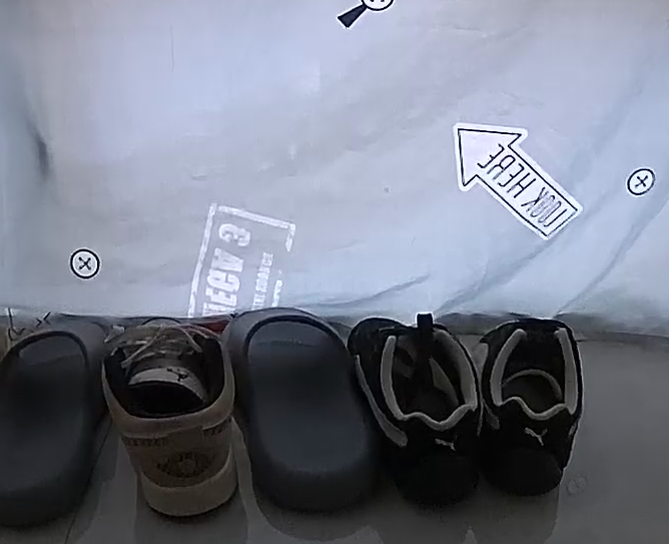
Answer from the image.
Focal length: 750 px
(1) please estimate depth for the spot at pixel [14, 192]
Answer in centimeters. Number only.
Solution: 68.3
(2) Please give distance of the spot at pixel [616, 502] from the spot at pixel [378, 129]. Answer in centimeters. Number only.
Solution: 36.9
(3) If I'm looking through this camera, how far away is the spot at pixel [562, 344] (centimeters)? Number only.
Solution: 57.3
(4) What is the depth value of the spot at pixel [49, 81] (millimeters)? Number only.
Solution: 642
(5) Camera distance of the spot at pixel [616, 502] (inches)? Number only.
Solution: 20.8
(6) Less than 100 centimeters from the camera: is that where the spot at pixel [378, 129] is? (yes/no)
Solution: Yes
